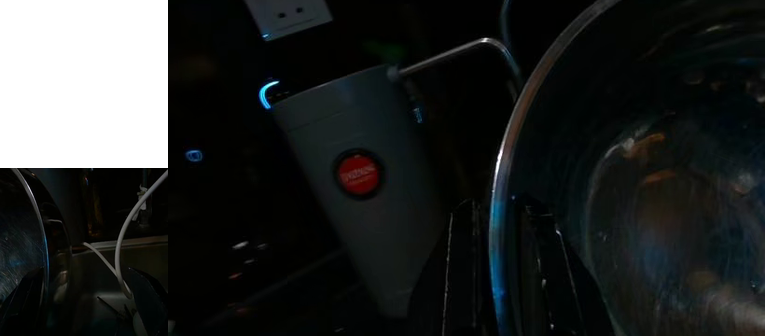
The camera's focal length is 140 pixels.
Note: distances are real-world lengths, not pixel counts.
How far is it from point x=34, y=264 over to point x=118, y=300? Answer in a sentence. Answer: A string stretched from point x=34, y=264 to point x=118, y=300 would measure 442 millimetres.
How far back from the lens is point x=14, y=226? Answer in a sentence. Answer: The distance between the lens and point x=14, y=226 is 147 millimetres.
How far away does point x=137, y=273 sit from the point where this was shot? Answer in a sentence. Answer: Point x=137, y=273 is at a depth of 95 millimetres.
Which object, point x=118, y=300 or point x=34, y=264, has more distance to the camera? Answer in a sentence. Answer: Of point x=118, y=300 and point x=34, y=264, the one sitting further away is point x=118, y=300.
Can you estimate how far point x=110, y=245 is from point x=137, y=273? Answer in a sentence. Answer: The Euclidean distance from point x=137, y=273 to point x=110, y=245 measures 371 millimetres.
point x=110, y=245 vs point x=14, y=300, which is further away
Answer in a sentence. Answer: Depth comparison of point x=110, y=245 and point x=14, y=300: the farther is point x=110, y=245.
